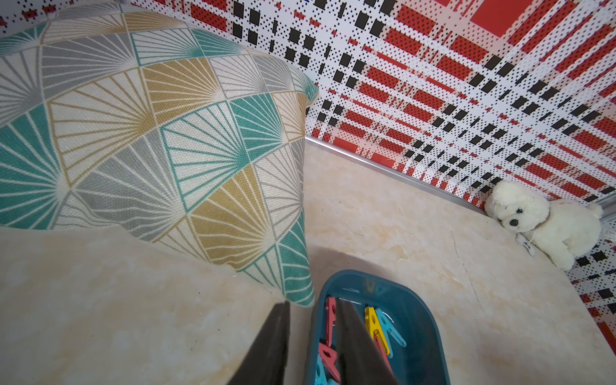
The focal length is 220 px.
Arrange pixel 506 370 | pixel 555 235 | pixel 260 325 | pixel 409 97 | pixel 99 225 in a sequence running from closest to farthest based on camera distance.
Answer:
pixel 99 225 → pixel 260 325 → pixel 506 370 → pixel 409 97 → pixel 555 235

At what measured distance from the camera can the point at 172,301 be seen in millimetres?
256

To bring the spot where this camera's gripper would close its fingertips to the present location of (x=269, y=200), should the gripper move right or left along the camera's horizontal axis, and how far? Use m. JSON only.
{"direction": "left", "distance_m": 0.040}

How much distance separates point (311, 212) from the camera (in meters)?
0.407

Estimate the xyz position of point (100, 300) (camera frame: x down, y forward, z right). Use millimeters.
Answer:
(111, 234, -228)

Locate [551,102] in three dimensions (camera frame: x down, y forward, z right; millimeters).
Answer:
(-170, 444, 497)

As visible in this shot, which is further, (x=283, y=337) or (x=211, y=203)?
(x=211, y=203)

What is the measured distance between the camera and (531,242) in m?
0.591

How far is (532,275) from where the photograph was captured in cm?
52.7

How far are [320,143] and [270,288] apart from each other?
1.336 ft

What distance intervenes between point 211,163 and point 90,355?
0.213 m

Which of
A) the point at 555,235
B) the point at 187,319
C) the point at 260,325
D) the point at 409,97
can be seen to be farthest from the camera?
the point at 555,235

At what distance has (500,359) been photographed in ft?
1.194

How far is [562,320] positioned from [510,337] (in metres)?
0.198

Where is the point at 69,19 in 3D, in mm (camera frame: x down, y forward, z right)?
(-177, 239, -268)

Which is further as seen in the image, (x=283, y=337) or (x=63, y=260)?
(x=63, y=260)

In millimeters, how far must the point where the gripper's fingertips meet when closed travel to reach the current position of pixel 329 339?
230

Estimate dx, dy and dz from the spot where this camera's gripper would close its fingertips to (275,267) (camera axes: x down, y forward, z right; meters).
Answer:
(0.018, 0.110, -0.034)

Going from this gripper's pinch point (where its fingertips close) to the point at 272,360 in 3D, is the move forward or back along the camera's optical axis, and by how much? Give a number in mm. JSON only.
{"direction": "back", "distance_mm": 28}

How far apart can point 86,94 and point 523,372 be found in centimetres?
68.1

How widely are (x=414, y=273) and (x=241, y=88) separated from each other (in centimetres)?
40.8

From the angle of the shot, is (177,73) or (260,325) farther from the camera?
(260,325)

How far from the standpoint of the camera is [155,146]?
18.2 centimetres

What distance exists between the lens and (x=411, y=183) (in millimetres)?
595

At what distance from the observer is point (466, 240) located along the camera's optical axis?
1.696ft

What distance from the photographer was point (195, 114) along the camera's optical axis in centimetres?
20.5

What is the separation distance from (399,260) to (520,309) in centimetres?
28.7
